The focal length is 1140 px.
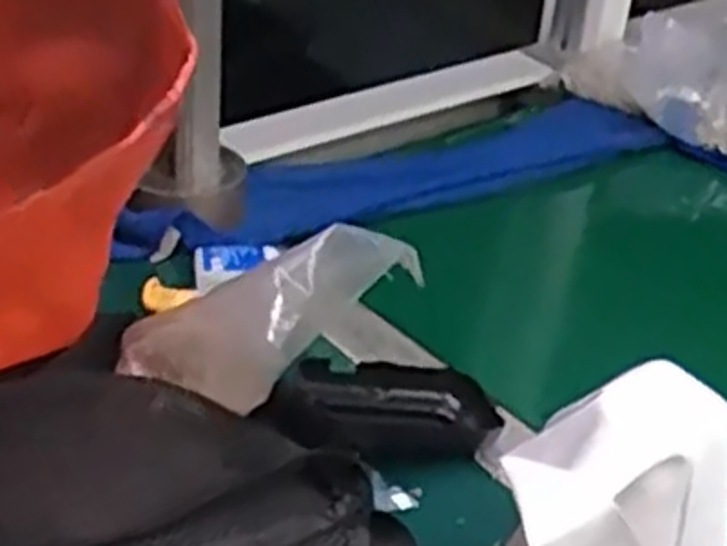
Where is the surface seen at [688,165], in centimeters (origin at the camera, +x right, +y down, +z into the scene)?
(26.1, -8.6, 95.1)

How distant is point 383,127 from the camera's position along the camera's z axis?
0.96 meters

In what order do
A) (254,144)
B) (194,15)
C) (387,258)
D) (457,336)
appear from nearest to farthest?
(387,258)
(194,15)
(254,144)
(457,336)

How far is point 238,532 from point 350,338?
21.1 centimetres

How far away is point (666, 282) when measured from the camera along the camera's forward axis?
3.497 ft

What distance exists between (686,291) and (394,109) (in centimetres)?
31.9

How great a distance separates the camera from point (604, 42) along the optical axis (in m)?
1.09

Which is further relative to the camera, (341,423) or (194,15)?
(194,15)

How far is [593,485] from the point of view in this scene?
17.64 inches

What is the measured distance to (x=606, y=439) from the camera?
1.506 feet

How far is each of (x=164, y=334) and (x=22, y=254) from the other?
0.301ft

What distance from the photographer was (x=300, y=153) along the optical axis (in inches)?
35.04

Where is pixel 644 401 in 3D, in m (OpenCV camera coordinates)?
(0.111, 0.051, 0.463)

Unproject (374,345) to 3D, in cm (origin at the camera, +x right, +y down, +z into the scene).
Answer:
(0.6, 4.4, 69.7)

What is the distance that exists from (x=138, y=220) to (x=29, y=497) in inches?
10.69

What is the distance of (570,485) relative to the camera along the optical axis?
45.1cm

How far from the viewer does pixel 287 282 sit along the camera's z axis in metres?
0.51

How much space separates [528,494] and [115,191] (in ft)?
0.74

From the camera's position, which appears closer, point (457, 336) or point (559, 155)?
point (559, 155)

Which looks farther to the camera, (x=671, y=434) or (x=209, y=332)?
(x=209, y=332)

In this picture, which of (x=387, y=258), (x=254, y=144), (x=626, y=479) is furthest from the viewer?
(x=254, y=144)

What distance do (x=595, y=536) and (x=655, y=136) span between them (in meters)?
0.57

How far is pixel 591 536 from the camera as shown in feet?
1.48
